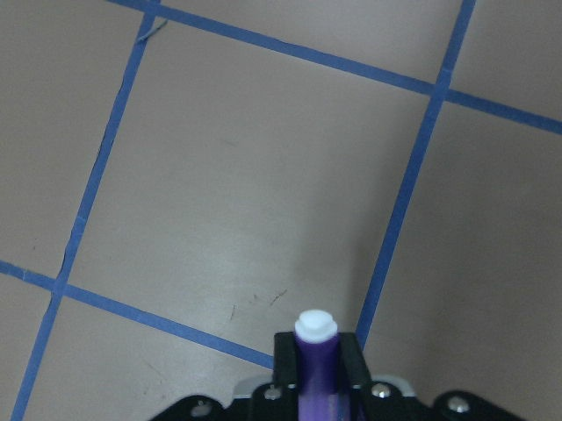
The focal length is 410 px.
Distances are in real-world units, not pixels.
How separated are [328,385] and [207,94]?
0.862 feet

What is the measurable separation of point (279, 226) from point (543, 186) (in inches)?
8.05

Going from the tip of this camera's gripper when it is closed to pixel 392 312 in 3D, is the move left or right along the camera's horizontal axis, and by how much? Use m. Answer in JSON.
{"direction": "right", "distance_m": 0.072}

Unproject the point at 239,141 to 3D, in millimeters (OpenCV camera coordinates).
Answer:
(-35, -57, 329)

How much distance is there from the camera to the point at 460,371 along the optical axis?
310mm

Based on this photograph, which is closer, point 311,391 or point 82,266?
point 311,391

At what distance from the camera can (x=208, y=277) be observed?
0.326 m

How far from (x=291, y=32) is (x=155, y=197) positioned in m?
0.173

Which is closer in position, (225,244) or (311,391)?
(311,391)

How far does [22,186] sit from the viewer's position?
340mm

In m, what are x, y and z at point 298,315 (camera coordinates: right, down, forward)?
(0.012, 0.081, 0.320)

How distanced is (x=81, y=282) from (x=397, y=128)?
0.931 feet

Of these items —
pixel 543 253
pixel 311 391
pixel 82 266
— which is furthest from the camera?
pixel 82 266

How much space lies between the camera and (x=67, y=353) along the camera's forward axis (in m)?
0.332

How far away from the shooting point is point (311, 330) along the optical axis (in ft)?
0.474

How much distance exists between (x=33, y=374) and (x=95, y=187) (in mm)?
162

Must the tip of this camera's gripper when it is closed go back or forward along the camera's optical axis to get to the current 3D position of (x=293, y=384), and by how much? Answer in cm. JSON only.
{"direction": "back", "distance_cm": 4.3}

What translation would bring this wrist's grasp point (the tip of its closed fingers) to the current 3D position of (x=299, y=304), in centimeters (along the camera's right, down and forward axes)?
(0.0, 1.6, 16.0)

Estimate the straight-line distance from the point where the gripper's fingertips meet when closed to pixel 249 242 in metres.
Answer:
0.173

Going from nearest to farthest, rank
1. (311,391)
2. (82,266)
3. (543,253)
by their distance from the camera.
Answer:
1. (311,391)
2. (543,253)
3. (82,266)

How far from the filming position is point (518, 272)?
0.310 meters

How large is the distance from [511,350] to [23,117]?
435 mm

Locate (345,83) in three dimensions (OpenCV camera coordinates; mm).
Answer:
(50, -102, 324)

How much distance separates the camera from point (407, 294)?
1.034ft

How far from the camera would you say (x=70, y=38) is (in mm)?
341

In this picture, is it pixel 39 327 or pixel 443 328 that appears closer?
pixel 443 328

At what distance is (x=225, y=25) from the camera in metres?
0.333
